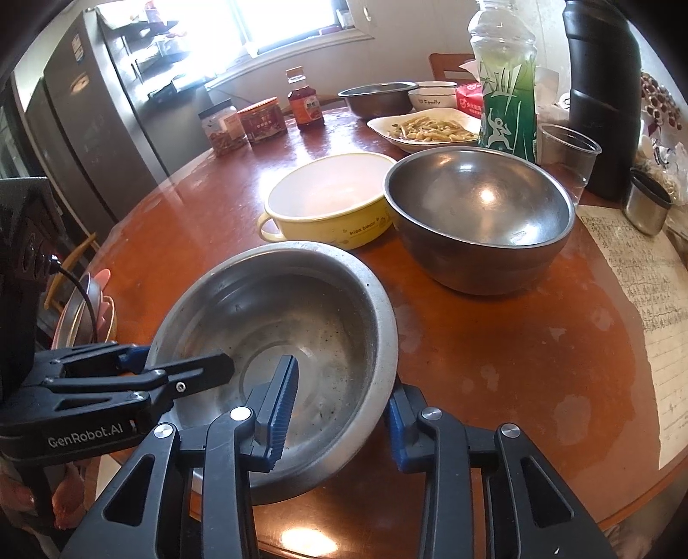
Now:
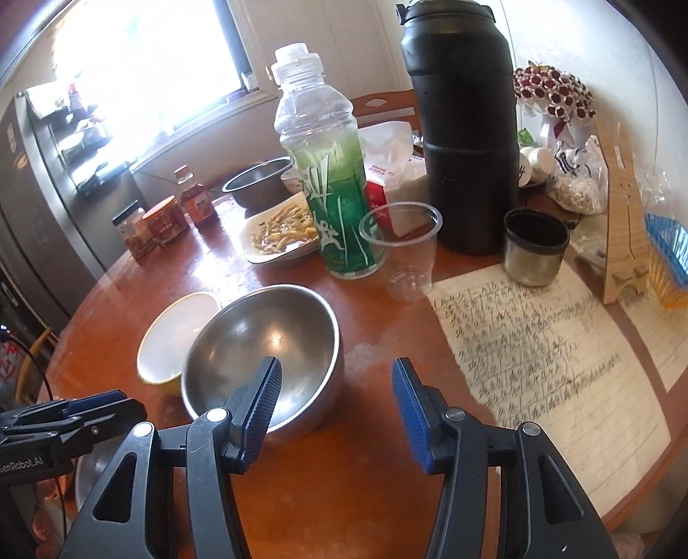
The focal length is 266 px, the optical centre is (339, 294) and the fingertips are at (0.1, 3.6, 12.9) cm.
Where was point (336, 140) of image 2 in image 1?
[526, 56]
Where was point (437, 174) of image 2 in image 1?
[580, 119]
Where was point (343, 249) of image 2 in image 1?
[511, 149]
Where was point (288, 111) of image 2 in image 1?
[486, 20]
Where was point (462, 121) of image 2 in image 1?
[608, 84]
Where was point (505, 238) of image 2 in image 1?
[631, 185]
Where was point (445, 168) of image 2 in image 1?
[590, 115]
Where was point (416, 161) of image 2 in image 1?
[557, 108]
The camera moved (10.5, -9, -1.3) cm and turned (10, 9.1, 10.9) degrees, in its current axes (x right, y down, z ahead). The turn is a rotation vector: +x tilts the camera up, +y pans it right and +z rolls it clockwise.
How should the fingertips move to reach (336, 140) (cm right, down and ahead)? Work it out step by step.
In image 1: (526, 56)
Lens distortion: too large to triangulate
Depth by eye ≈ 18.3 cm
Right of the camera ≈ -0.3 cm
Down from the camera ≈ -12.0 cm
From the fingertips = (right, down, depth) - fingertips = (-0.3, -12.0, 18.3) - (0.1, 3.6, 12.9) = (-0.4, -15.6, 5.4) cm
Between the fingers? no
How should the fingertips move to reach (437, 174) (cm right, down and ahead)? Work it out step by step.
In image 1: (580, 119)
Lens distortion: too large to triangulate
Depth by eye ≈ 22.4 cm
Right of the camera ≈ 9.4 cm
Down from the camera ≈ -11.5 cm
From the fingertips = (right, down, depth) - fingertips = (9.4, -11.5, 22.4) - (0.1, 3.6, 12.9) = (9.3, -15.1, 9.5) cm
Between the fingers? no
